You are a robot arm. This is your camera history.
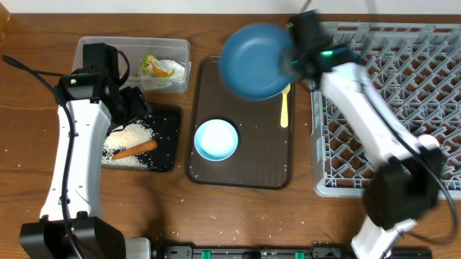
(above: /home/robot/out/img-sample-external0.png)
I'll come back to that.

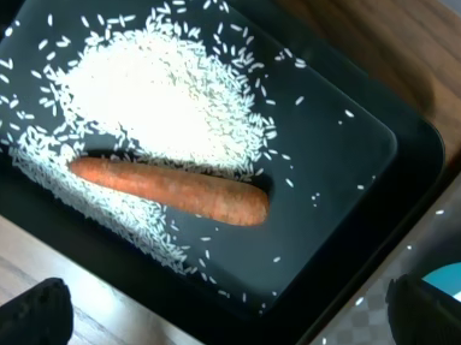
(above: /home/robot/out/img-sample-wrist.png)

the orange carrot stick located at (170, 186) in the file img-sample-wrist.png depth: 24.1 cm
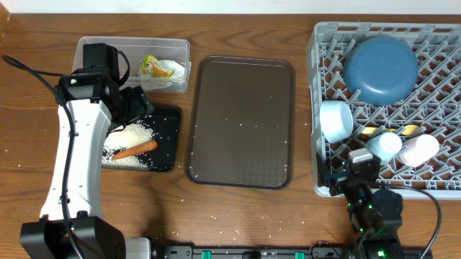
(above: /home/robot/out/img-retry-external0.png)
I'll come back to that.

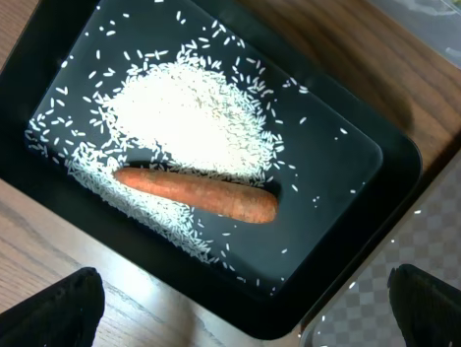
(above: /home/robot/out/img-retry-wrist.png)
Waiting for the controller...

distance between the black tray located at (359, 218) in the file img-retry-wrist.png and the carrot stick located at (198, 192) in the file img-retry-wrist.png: 12.8 cm
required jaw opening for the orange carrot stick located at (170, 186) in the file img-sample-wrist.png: 2.4 cm
